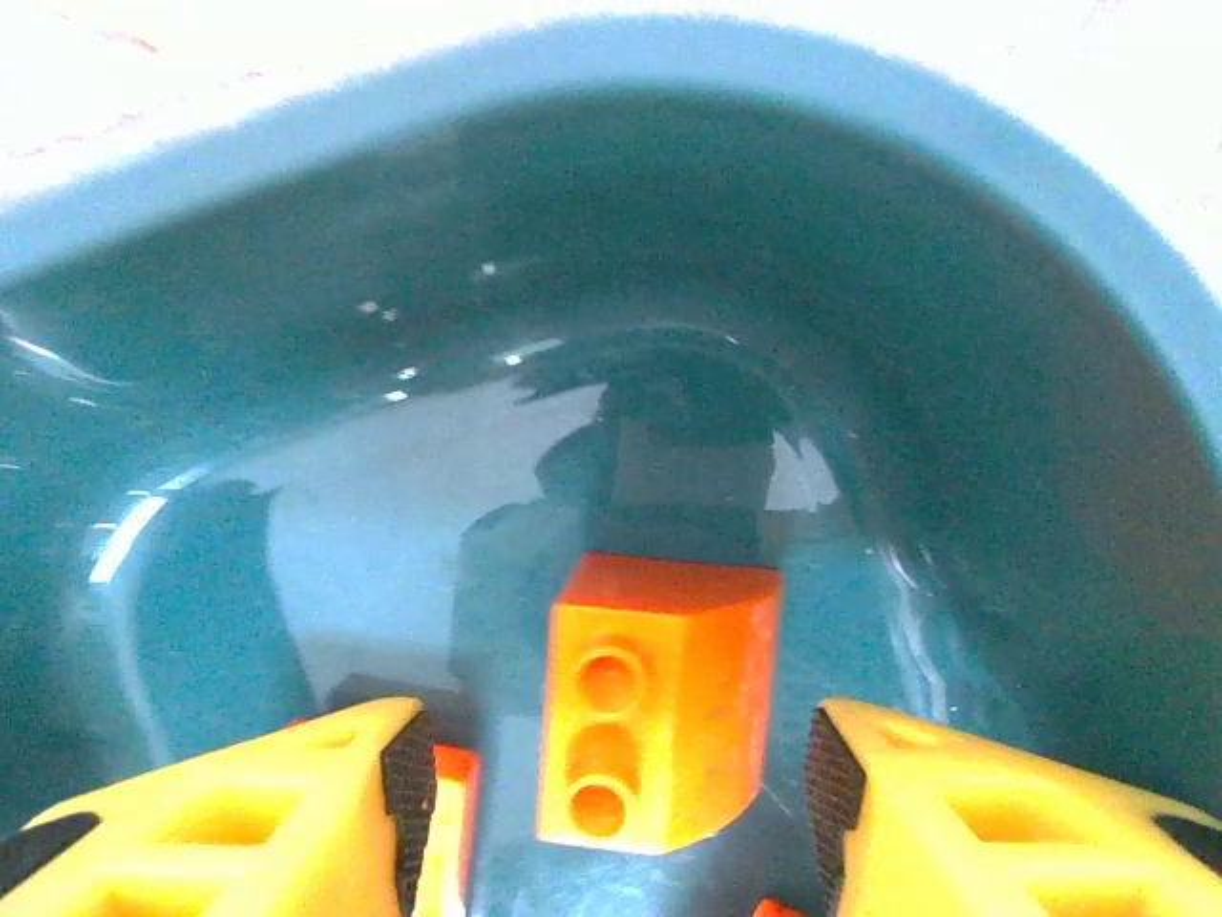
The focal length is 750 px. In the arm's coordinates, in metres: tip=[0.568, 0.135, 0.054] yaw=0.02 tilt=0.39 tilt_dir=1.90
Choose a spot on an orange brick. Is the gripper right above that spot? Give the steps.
Orange brick: at (659, 698)
Spot straight below the gripper: (621, 733)
Gap right in the picture ≈ 0.005 m
Gap up in the picture ≈ 0.006 m
Picture right, in the arm's axes = (cos(yaw), sin(yaw)) = (cos(0.02), sin(0.02)) = (1.000, 0.020)
Picture up, in the arm's axes = (-sin(yaw), cos(yaw)) = (-0.020, 1.000)
Move = gap right · picture right + gap up · picture up = 0.005 · (1.000, 0.020) + 0.006 · (-0.020, 1.000) = (0.005, 0.006) m
New position = tip + move = (0.568, 0.135) + (0.005, 0.006) = (0.573, 0.141) m
Length of the move = √(0.005² + 0.006²) = 0.008 m
Lined up (within 0.02 m)? 0.008 < 0.02, so yes
